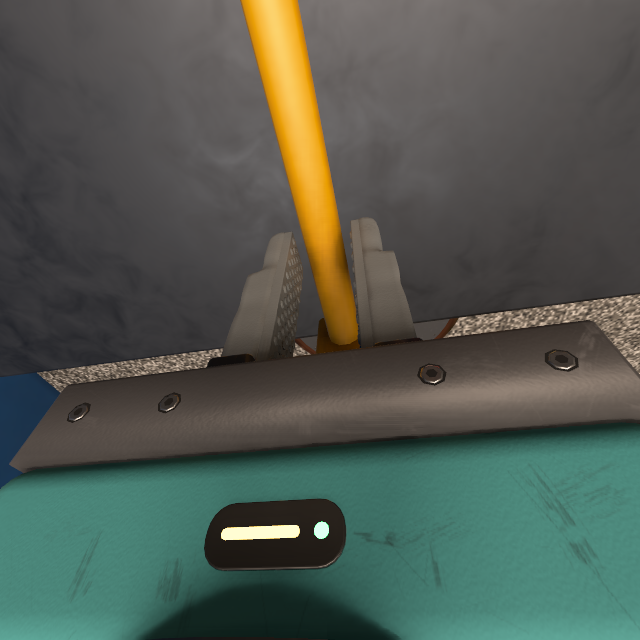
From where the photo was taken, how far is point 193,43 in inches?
12.22

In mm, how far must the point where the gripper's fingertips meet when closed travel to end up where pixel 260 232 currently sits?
306

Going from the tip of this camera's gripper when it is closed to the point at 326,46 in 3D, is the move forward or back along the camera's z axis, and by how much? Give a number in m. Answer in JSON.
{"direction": "forward", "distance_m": 0.160}

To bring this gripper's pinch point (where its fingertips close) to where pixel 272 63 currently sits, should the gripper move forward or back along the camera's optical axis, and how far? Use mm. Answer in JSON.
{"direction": "back", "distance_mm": 50}

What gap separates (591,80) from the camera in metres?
0.319

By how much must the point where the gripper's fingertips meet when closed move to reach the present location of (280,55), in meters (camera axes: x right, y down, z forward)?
(-0.014, -0.044, -0.051)

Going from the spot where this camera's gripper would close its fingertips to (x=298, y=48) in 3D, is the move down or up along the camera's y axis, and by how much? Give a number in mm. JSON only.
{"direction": "up", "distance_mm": 46}

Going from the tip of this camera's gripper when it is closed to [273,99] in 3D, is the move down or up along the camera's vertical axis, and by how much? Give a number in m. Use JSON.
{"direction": "up", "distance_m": 0.036}

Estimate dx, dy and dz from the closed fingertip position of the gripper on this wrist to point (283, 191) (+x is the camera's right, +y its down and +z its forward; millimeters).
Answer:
(-45, -118, 249)

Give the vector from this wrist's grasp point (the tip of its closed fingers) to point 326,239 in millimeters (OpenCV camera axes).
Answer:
(0, 1, -17)

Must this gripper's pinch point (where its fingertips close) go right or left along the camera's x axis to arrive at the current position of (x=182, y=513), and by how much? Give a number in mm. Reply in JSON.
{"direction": "left", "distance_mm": 22}

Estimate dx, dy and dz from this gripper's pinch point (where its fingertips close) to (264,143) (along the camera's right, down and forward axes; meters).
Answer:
(-0.062, -0.156, 0.215)

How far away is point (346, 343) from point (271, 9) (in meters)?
0.123

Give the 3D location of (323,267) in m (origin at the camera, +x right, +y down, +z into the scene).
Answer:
(0.001, -0.022, 0.140)

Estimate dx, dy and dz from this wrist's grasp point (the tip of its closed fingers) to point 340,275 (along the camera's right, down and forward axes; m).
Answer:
(0.006, 0.014, -0.005)

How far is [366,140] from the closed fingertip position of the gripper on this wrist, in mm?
266

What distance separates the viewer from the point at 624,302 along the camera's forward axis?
154.4 cm

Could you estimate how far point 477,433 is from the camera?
0.171 ft
